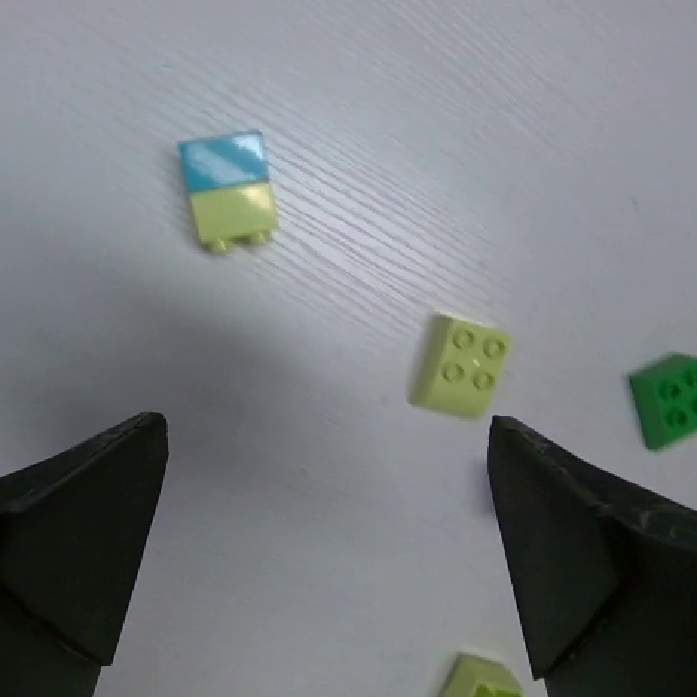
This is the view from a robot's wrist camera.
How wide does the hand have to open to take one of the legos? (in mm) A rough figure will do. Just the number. 38
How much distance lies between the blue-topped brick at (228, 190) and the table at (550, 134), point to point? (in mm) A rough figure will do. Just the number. 161
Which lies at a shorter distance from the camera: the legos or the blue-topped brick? blue-topped brick
